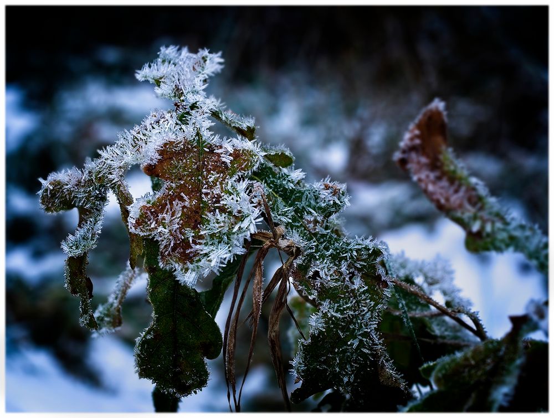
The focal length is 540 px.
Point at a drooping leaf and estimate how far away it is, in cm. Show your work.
Position in the image: (464, 191)
Edge pixels: (408, 130), (544, 273)
Apparent size = √((544 − 408)² + (273 − 130)²) = 197 px
True size ≈ 7.6 cm
Distance from the camera = focal length × true size / apparent size = 540 × 7.6 / 197 = 20.8 cm
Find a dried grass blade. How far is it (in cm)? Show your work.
Position in the image: (228, 324)
Edge pixels: (230, 408), (246, 241)
Apparent size = √((246 − 230)² + (408 − 241)²) = 168 px
True size ≈ 5.7 cm
Distance from the camera = focal length × true size / apparent size = 540 × 5.7 / 168 = 18.3 cm
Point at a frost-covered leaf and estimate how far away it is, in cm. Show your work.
Position in the image: (334, 293)
Edge pixels: (293, 166), (368, 409)
Apparent size = √((368 − 293)² + (409 − 166)²) = 254 px
True size ≈ 7.9 cm
Distance from the camera = focal length × true size / apparent size = 540 × 7.9 / 254 = 16.8 cm
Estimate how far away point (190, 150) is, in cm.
16.3
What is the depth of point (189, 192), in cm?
16.1
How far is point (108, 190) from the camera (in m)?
0.168
